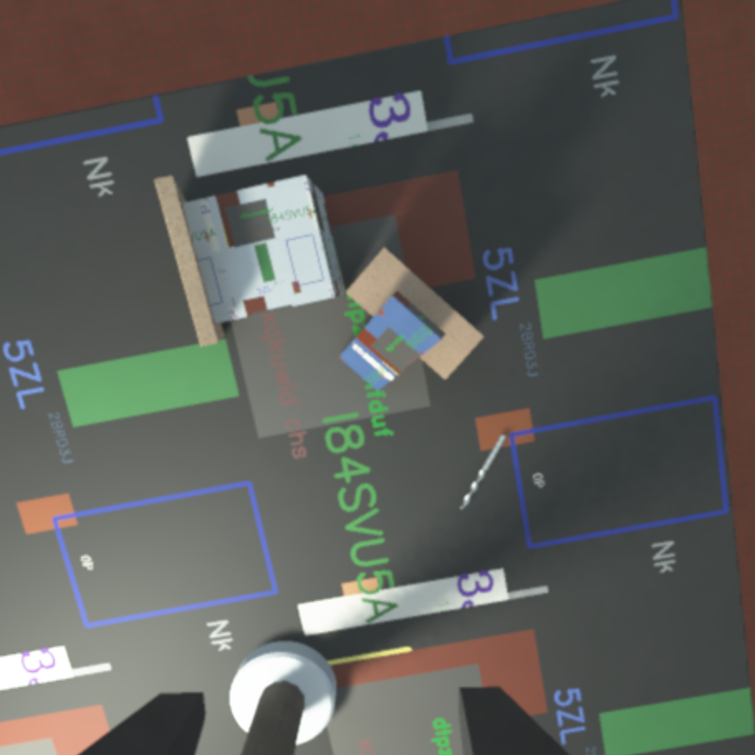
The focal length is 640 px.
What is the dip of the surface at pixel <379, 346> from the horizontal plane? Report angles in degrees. 56
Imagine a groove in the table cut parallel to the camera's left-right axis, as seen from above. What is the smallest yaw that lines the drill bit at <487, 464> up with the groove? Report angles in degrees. 62
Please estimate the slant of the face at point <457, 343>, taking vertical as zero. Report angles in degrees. 90
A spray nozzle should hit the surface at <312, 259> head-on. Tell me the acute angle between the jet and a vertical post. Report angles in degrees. 0
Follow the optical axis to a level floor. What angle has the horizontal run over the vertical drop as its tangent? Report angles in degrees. 9
